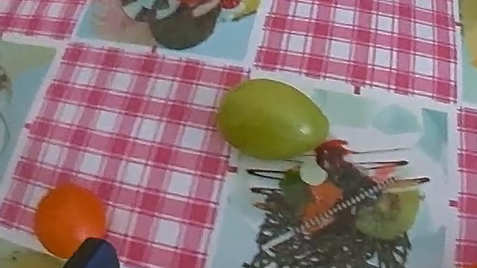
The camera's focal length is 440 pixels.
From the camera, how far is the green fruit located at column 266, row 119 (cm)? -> 20.0 cm
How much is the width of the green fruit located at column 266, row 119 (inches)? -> 2.1 in
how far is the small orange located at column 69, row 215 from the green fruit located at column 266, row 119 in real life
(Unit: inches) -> 4.0 in
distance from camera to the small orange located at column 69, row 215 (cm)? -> 17.3 cm
